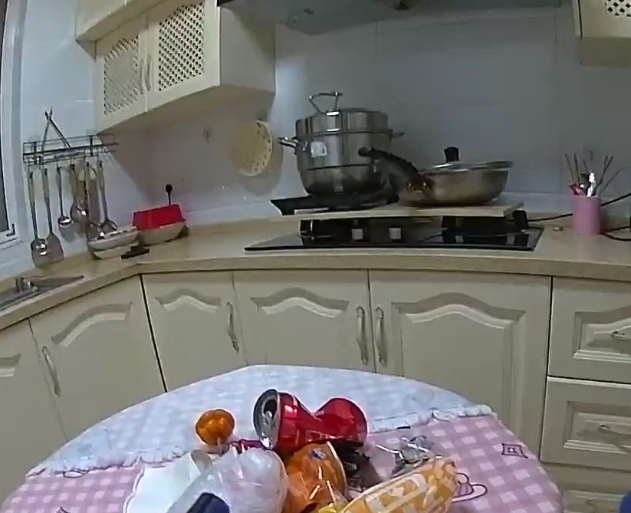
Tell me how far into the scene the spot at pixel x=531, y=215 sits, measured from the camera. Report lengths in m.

Looks like 1.32 meters.

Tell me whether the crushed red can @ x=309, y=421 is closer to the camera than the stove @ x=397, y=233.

Yes

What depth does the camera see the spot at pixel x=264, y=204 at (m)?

It's about 1.87 meters away.

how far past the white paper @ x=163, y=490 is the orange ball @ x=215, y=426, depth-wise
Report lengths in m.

Close to 0.09 meters.

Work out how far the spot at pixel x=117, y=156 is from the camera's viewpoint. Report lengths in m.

It's 2.02 meters away.

